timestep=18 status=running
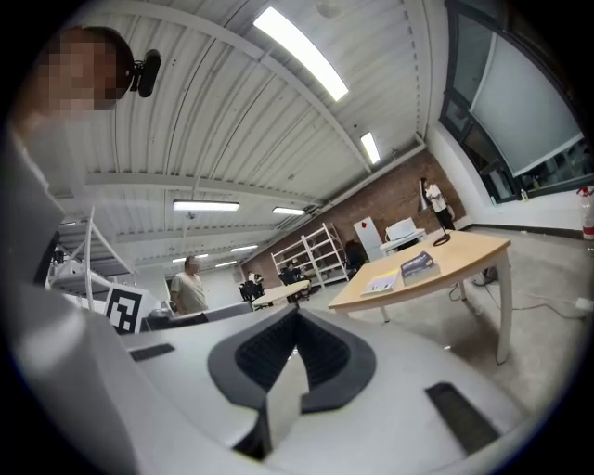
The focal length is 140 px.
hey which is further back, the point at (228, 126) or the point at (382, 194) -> Between the point at (228, 126) and the point at (382, 194), the more distant from the lens is the point at (382, 194).
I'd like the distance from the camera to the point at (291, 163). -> The range from the camera to the point at (291, 163) is 2.6 m.
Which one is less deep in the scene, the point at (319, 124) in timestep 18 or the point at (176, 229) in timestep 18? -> Between the point at (319, 124) in timestep 18 and the point at (176, 229) in timestep 18, the lens is nearest to the point at (319, 124) in timestep 18.
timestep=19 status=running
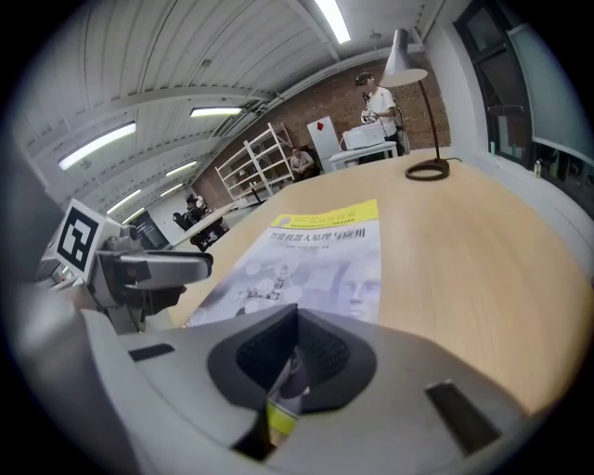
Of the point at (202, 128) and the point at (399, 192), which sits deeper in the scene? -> Of the point at (202, 128) and the point at (399, 192), the more distant from the viewpoint is the point at (202, 128).
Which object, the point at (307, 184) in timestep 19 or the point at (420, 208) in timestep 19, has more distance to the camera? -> Of the point at (307, 184) in timestep 19 and the point at (420, 208) in timestep 19, the one with the larger depth is the point at (307, 184) in timestep 19.
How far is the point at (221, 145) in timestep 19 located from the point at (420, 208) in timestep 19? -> distance from the point at (221, 145) in timestep 19 to the point at (420, 208) in timestep 19 is roughly 6.3 m
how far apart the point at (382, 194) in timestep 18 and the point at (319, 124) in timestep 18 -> Measured point to point, the point at (382, 194) in timestep 18 and the point at (319, 124) in timestep 18 are 3.0 m apart.
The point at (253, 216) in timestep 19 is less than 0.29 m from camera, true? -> no
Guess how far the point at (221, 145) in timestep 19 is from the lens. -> By my estimate, the point at (221, 145) in timestep 19 is 4.4 m from the camera.
